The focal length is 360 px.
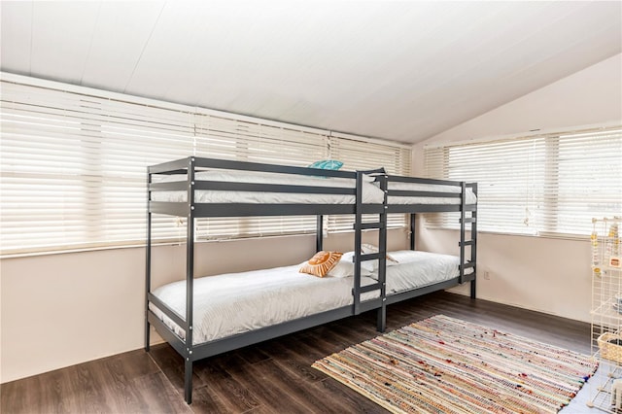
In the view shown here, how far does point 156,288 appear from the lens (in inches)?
117

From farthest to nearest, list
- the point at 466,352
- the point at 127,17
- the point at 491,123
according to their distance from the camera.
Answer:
the point at 491,123
the point at 466,352
the point at 127,17

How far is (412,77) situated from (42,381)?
12.1 feet

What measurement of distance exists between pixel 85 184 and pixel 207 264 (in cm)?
118

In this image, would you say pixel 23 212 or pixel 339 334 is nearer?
pixel 23 212

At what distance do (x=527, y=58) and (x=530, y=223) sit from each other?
1.88m

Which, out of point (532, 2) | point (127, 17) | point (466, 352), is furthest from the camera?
point (466, 352)

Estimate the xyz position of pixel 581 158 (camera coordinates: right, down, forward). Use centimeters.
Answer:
(284, -50, 375)

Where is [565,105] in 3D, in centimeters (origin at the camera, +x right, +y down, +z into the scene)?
(272, -109, 383)

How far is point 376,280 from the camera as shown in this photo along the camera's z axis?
3359mm

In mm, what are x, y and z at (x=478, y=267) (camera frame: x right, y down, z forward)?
(2156, 781, 4602)

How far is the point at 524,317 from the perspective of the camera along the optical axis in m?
3.85

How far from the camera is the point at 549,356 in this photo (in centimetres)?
286

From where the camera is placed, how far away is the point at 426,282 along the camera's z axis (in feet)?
12.7

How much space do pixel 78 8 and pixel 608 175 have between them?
4.60 meters

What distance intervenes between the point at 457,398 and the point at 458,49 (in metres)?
2.55

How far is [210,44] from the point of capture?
240 centimetres

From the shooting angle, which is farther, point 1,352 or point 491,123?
point 491,123

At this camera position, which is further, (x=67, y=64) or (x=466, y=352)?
(x=466, y=352)

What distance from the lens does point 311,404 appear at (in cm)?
217

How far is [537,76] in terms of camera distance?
364cm

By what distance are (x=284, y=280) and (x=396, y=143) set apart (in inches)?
115

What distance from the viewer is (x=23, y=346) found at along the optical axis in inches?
95.8
